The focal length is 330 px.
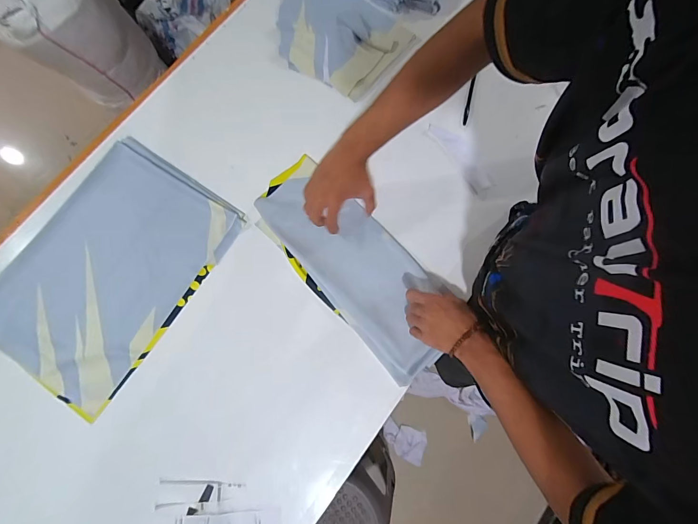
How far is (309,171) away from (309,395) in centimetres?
41.9

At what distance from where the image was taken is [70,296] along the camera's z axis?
0.595 m

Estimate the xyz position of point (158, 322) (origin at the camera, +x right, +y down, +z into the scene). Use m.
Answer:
(-0.343, 0.109, 0.604)

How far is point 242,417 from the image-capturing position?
23.01 inches

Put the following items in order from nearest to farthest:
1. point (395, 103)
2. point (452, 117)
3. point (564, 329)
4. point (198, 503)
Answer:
point (564, 329)
point (395, 103)
point (198, 503)
point (452, 117)

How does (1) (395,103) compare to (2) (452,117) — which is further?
(2) (452,117)

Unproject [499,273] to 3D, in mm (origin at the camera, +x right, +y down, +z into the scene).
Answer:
(210, 16, 466)

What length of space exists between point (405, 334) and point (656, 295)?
41.0cm

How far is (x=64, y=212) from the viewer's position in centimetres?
61.0

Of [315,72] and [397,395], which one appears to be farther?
[315,72]

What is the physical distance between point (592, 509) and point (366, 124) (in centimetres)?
51.2

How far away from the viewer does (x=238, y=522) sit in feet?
1.731

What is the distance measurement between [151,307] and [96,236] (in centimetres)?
16.2

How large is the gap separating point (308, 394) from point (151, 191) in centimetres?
47.2

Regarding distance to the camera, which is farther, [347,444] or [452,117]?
[452,117]

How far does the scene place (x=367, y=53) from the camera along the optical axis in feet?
2.284

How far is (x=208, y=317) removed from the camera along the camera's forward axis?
24.29 inches

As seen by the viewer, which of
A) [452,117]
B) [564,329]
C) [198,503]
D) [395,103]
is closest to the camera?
[564,329]

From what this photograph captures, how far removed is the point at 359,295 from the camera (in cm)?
61.1

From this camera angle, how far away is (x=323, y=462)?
1.827 feet

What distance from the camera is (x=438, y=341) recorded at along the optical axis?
52.1 cm

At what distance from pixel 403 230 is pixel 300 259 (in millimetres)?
206

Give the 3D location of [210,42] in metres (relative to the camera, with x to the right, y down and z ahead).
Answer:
(-0.307, -0.485, 0.739)
